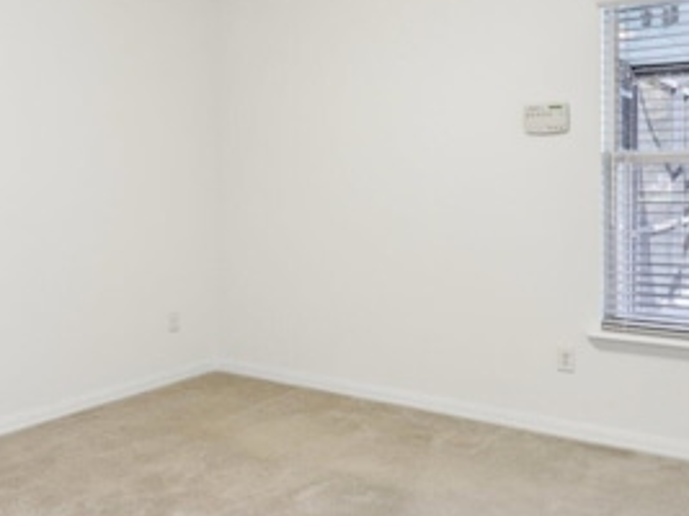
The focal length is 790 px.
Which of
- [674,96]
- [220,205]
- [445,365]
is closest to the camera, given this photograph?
[674,96]

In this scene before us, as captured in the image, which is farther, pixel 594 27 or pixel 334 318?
pixel 334 318

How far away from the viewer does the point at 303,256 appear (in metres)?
4.63

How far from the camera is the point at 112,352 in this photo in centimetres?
435

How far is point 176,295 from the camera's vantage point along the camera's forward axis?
4.73 m

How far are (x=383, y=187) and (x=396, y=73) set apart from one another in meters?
0.62

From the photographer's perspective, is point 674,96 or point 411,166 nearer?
point 674,96

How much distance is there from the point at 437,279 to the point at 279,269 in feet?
3.47

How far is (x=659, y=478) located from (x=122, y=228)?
114 inches

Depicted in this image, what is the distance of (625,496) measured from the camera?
311 cm

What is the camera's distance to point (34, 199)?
3.88 m

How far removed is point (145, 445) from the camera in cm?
367

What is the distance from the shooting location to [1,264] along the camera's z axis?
12.3ft

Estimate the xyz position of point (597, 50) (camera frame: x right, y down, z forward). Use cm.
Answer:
(116, -96, 356)

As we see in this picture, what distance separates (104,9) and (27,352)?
6.03ft

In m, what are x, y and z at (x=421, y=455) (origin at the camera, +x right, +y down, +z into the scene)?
(0.34, 0.85, 3.56)

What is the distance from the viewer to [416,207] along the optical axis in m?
4.18

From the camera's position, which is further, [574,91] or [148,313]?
[148,313]

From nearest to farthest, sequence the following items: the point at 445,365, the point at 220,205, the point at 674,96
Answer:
the point at 674,96, the point at 445,365, the point at 220,205

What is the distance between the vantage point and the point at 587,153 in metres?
3.62

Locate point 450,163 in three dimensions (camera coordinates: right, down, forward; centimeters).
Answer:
(54, -50, 403)

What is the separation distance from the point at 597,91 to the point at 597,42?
0.23m

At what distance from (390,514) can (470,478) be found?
482 mm
